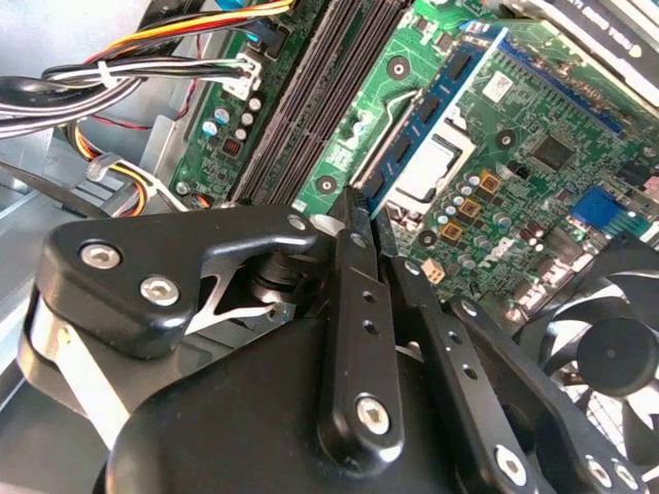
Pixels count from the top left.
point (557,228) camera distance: 10 in
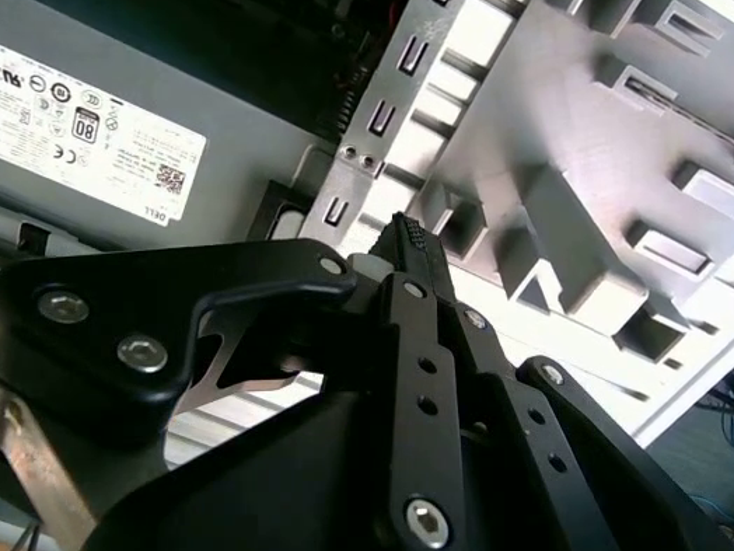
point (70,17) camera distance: 7 in
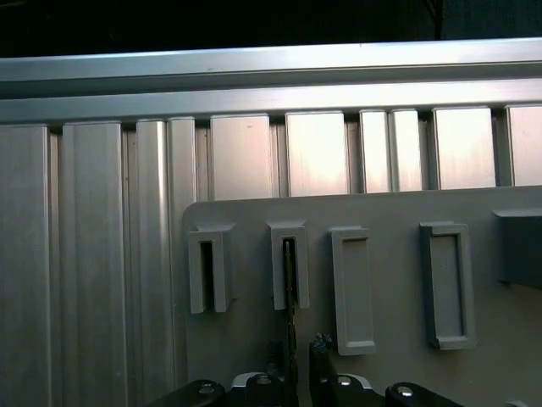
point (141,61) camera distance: 7 in
